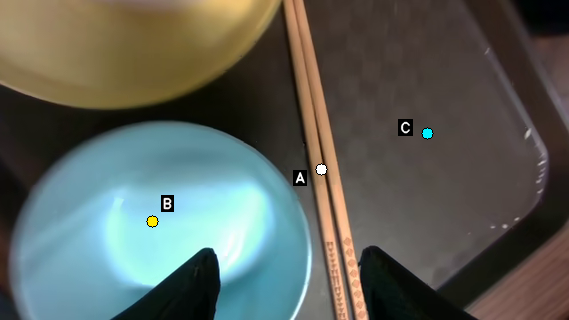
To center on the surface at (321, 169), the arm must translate right.
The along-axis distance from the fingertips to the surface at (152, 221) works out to 5.6 cm.
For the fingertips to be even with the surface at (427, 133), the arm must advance 9.8 cm.
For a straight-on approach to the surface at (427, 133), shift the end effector 8.9 cm right and 0.8 cm up.
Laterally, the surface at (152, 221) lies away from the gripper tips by 7.3 cm left.
